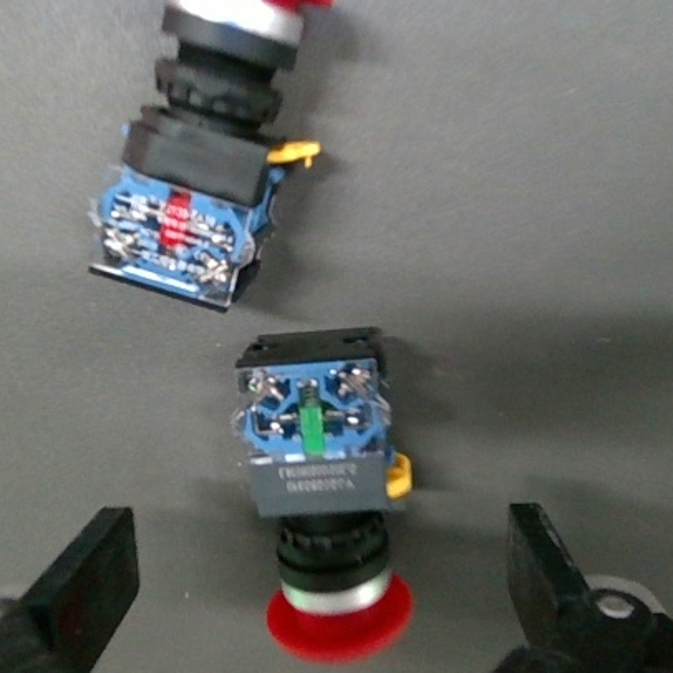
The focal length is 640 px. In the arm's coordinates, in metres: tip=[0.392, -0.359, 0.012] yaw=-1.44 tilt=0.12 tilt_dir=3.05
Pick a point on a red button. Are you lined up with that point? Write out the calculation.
Red button: pixel (322, 516)
Where the gripper would land: (324, 548)
Error right in the picture ≈ 0.001 m
Error up in the picture ≈ 0.013 m
Picture right, in the arm's axes = (cos(yaw), sin(yaw)) = (cos(-1.44), sin(-1.44)) = (0.130, -0.991)
Picture up, in the arm's axes = (-sin(yaw), cos(yaw)) = (0.991, 0.130)
Move = error right * picture right + error up * picture up = 0.001 * (0.130, -0.991) + 0.013 * (0.991, 0.130) = (0.013, 0.001) m
Target = tip + move = (0.392, -0.359) + (0.013, 0.001) = (0.405, -0.358) m
Length of the move = sqrt(0.013^2 + 0.001^2) = 0.013 m
Lined up (within 0.02 m)? 0.013 < 0.02, so yes
